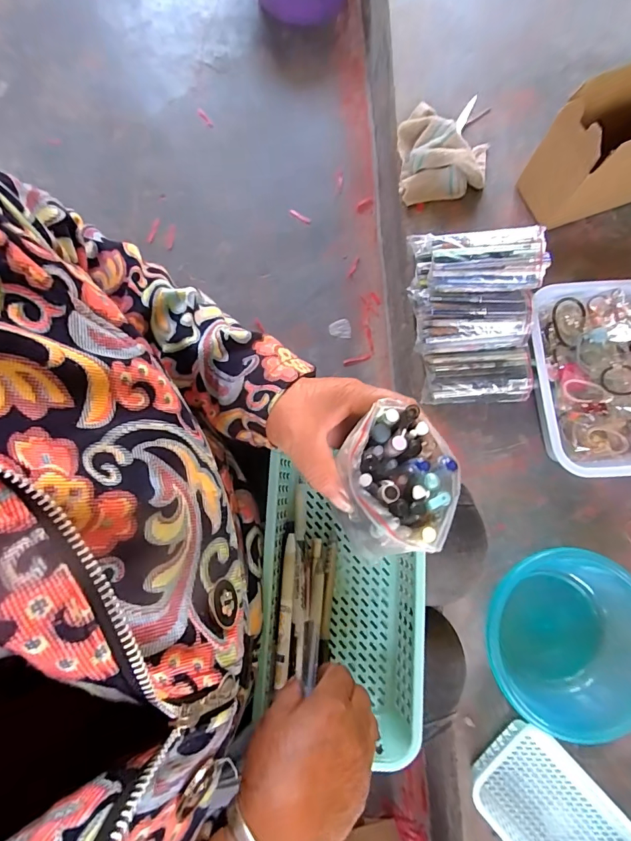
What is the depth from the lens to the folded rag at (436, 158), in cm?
70.6
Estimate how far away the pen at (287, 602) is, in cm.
34.4
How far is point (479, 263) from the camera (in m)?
0.575
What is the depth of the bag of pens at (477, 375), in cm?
64.4
